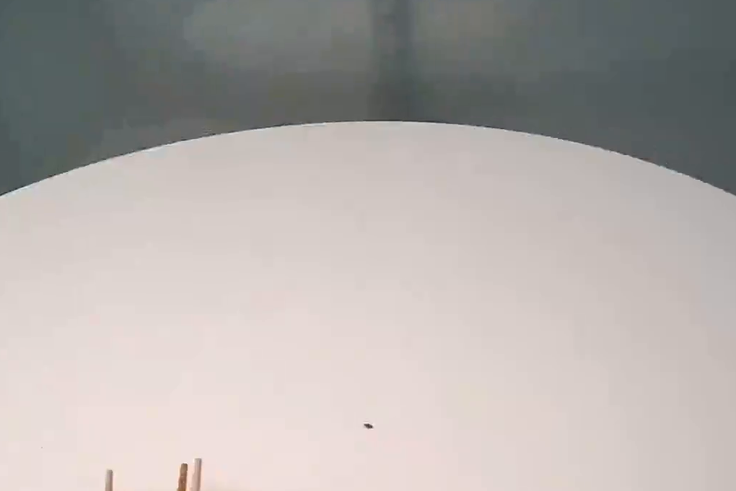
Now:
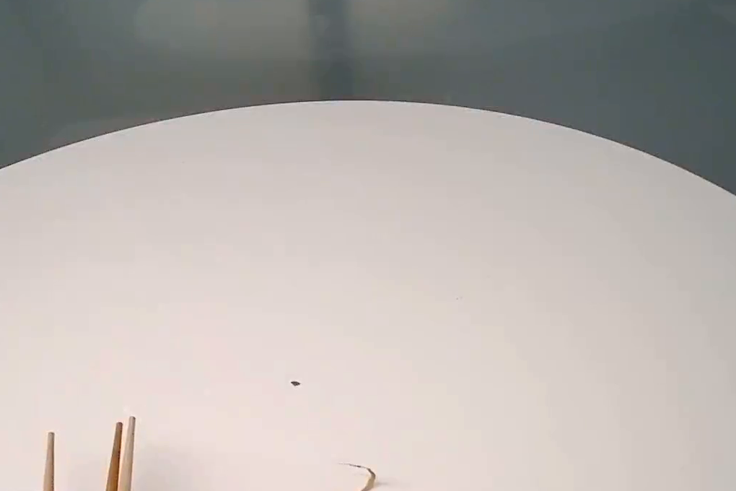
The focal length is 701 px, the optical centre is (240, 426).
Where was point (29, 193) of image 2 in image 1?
[80, 206]
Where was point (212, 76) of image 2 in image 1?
[269, 90]
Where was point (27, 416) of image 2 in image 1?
[78, 447]
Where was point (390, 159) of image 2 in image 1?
[461, 186]
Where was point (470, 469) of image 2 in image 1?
out of view
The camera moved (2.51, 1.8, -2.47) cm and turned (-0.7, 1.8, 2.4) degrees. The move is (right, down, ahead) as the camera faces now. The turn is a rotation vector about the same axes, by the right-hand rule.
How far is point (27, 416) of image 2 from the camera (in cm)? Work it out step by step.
Match in image 1: (78, 447)
Lens distortion: small
Corrected for the turn = (78, 447) rotated by (0.7, -1.8, -2.4) degrees = (56, 446)
Disparity in y = 446 - 416 = 30 px
Pixels from centre = 446 - 426 = 20 px
Depth = (focal length * move down - pixels from centre * move ahead) / disparity = (701 * 1.8 - 20 * (-2.47)) / 30 = (1261.8 - (-49.4)) / 30 = 1311.2 / 30 = 43.7 cm
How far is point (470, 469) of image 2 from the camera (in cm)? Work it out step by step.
Match in image 1: out of view, so can't triangulate
Depth by eye: about 34.0 cm
